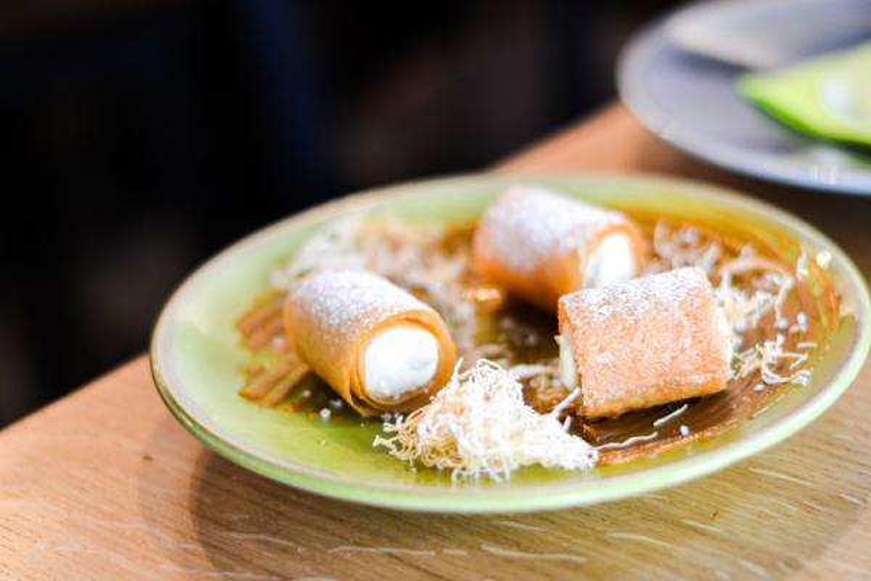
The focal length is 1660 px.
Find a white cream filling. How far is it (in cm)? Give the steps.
Pixel: (399, 362)
Opposite edges: (366, 388), (434, 337)
Size in pixels = √((434 - 366)² + (388 - 337)²) = 85 px
Actual size ≈ 2.2 cm
Distance = focal length × actual size / size in pixels = 1660 × 2.2 / 85 = 43.0 cm
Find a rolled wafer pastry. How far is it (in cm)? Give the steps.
Pixel: (553, 244)
Opposite edges: (473, 240), (643, 252)
Size in pixels = √((643 - 473)² + (252 - 240)²) = 170 px
Actual size ≈ 4.9 cm
Distance = focal length × actual size / size in pixels = 1660 × 4.9 / 170 = 47.8 cm
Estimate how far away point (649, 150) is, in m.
0.608
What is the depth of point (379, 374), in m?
0.435
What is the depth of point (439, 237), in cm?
52.4
